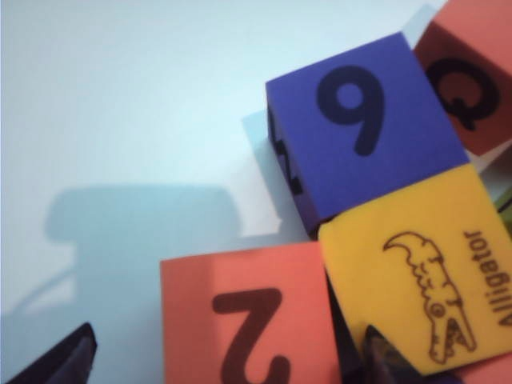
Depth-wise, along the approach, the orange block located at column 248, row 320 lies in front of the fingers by 0.01 m.
